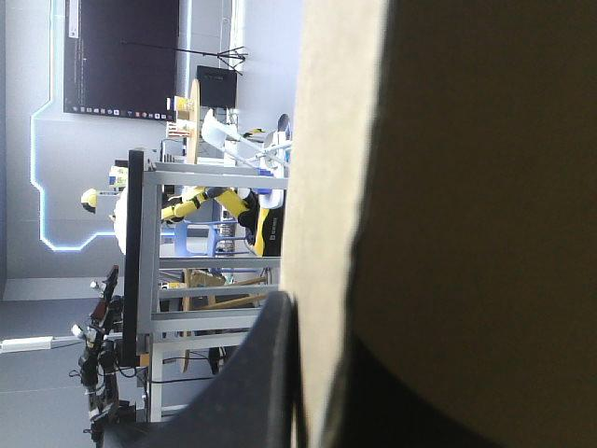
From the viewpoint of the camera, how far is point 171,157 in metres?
5.29

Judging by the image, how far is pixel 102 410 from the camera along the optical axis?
6.793ft

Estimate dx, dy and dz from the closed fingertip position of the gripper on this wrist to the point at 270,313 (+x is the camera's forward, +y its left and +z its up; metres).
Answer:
(-0.019, 0.007, 0.007)

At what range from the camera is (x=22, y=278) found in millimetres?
6046

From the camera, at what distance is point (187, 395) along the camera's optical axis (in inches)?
115.56

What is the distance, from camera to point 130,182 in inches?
66.15

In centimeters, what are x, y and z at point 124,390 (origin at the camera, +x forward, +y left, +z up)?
(245.6, 89.8, -100.1)

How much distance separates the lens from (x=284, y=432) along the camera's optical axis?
0.06 m

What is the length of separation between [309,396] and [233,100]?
575.7cm

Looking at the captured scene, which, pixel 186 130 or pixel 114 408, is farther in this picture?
pixel 186 130

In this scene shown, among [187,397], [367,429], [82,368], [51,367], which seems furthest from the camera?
[51,367]

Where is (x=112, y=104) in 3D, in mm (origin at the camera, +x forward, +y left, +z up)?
(5760, 2263, 1204)

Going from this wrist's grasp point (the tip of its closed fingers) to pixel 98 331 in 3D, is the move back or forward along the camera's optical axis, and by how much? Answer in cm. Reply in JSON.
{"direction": "forward", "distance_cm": 185.0}

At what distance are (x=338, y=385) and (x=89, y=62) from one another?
246.48 inches

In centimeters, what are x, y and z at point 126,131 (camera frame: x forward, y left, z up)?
(592.1, 215.2, 89.4)

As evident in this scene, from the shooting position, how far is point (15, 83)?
17.943ft

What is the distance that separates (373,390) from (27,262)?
6933mm

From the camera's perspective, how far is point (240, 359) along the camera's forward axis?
8.3 centimetres

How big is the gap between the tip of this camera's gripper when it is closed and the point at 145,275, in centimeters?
181.3

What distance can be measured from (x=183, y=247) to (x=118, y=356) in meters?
2.92

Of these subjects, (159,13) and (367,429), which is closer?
(367,429)

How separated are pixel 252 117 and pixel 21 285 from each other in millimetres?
3714

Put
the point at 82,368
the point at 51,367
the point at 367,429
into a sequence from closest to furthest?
the point at 367,429, the point at 82,368, the point at 51,367

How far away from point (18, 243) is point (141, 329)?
16.350 feet

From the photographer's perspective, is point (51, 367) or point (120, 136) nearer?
point (51, 367)

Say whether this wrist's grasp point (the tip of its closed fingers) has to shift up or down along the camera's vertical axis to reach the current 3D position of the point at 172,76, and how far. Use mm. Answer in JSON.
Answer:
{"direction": "up", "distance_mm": 1620}

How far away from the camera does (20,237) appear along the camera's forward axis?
19.376 feet
